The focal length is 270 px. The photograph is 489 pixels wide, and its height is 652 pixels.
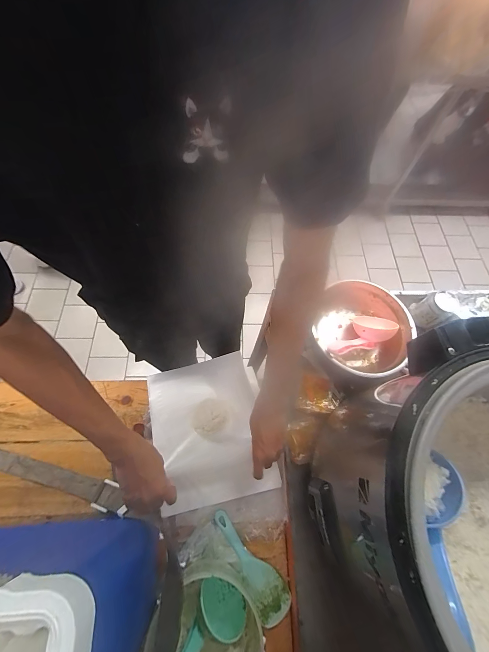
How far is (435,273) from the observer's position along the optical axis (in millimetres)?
1595

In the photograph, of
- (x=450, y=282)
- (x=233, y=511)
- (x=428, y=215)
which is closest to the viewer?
(x=233, y=511)

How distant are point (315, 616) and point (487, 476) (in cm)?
36.1

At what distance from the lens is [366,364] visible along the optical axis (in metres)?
0.632

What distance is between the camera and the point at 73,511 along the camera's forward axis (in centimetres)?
52.3

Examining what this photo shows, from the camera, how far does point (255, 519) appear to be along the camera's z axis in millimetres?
529

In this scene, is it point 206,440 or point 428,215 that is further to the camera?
point 428,215

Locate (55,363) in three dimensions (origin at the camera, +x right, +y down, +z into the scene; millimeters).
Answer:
(-265, 53, 375)

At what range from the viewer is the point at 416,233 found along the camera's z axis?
5.751ft

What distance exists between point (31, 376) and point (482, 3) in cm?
186.5

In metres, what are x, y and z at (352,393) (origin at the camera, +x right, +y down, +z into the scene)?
(0.239, 0.148, 0.593)

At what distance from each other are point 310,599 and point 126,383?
0.543 meters

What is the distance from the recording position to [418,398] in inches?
11.59

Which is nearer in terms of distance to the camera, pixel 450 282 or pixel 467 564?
pixel 467 564

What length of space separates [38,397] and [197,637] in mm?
445

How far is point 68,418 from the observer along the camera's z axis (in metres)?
0.394

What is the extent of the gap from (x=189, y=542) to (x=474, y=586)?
0.444m

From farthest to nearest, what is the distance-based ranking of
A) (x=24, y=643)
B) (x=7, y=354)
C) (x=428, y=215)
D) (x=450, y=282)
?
(x=428, y=215)
(x=450, y=282)
(x=24, y=643)
(x=7, y=354)

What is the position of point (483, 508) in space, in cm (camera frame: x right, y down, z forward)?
(34.9, 26.7, 39.2)

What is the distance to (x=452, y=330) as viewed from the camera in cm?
33.1

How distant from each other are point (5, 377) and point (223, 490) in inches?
17.37

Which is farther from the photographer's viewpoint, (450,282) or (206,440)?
(450,282)

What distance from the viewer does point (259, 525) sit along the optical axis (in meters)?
0.524
